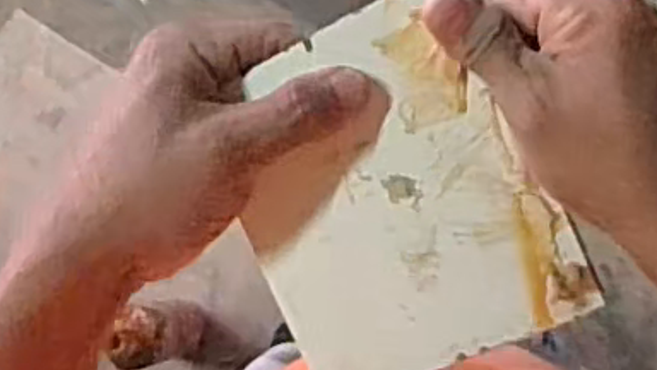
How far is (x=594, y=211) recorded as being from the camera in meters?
0.375

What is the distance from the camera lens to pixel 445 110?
38.8 cm

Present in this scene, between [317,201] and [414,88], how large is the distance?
2.30 inches

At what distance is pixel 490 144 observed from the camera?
0.389 metres

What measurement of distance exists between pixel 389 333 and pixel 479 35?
0.122 m

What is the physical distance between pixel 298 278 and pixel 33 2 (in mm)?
2215

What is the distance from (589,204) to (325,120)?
105 millimetres

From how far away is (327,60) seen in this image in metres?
0.384

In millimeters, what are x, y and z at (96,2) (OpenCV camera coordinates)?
(-546, -430, 2374)

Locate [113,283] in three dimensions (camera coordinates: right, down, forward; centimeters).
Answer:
(-8.1, 3.7, 38.2)

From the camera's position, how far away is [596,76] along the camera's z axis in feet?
1.155

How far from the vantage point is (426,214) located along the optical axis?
0.391 m

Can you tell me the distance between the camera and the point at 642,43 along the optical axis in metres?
0.355

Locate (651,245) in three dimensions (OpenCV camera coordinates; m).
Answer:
(0.127, 0.024, 0.385)

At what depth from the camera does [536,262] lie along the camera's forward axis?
392 millimetres

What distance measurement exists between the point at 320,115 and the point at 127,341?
975 mm

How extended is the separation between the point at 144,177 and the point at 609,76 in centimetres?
17.3

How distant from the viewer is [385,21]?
38.6 cm
